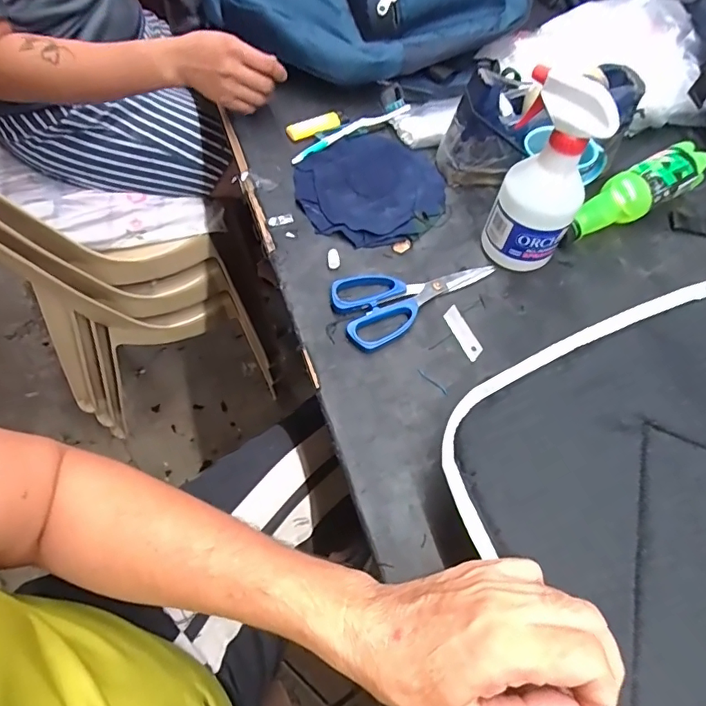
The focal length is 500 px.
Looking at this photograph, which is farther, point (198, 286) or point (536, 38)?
point (198, 286)

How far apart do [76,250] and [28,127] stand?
19.0cm

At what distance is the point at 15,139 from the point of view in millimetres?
711

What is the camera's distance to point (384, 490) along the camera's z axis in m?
0.415

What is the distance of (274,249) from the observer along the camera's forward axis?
1.778ft

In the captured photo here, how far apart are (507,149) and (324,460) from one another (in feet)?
1.339

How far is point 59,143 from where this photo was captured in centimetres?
72.3

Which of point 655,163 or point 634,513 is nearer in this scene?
point 634,513

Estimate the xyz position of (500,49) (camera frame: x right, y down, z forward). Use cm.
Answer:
(20.6, -42.4, 70.6)

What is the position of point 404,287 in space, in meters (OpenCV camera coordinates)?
(0.052, -0.067, 0.516)

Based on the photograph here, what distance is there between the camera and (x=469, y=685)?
0.838 feet

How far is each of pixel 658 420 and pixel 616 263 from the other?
251 millimetres

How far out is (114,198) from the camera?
2.514ft

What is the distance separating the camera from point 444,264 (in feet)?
1.797

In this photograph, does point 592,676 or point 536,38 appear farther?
point 536,38

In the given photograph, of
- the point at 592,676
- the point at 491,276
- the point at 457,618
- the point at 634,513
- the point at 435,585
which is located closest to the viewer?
the point at 592,676

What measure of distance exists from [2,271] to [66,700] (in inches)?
60.56

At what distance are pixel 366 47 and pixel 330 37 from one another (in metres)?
0.052

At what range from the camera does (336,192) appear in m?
0.580

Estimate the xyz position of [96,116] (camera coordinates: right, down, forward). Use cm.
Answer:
(-36.1, -33.2, 71.0)

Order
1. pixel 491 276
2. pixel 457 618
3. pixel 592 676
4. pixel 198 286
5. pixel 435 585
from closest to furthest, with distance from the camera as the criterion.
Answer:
1. pixel 592 676
2. pixel 457 618
3. pixel 435 585
4. pixel 491 276
5. pixel 198 286

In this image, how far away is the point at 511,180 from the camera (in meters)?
0.492

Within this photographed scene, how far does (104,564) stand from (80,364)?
2.592ft
